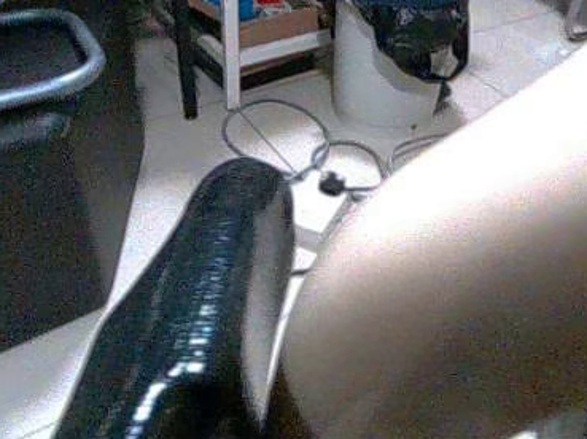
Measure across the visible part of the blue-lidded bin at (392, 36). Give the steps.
Real span ≈ 23.6 cm
Opposite edges: (336, 36), (466, 36)
Span in the image = 466 − 336 = 130 px
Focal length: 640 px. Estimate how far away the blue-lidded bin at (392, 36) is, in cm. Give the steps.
Distance = focal length × real span / span in the image = 640 × 23.6 / 130 = 116.2 cm
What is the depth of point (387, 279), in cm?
6.1
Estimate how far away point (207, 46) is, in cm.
126.8
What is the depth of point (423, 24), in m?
1.072
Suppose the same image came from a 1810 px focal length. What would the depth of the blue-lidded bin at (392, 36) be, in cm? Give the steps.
Distance = focal length × real span / span in the image = 1810 × 23.6 / 130 = 328.6 cm
